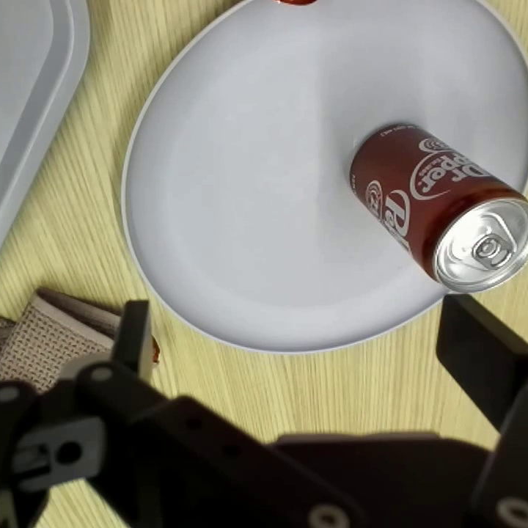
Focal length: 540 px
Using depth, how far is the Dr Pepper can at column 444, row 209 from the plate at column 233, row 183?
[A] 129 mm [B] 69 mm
[A]
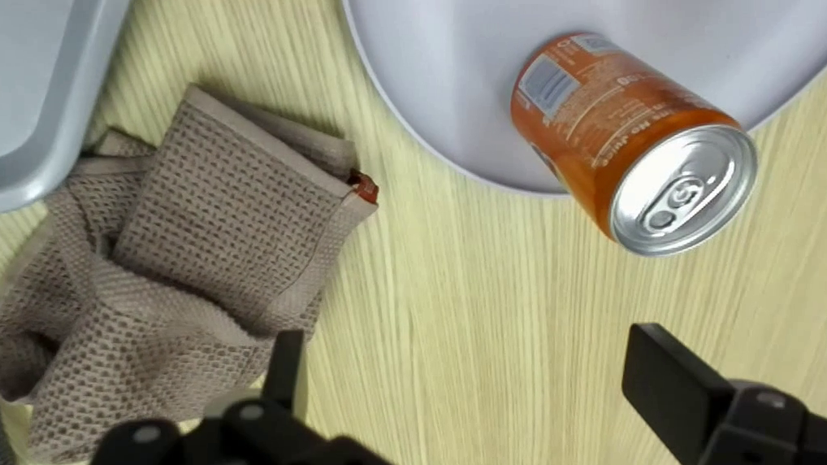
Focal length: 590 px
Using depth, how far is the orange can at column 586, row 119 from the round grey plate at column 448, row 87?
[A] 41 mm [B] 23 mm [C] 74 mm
[C]
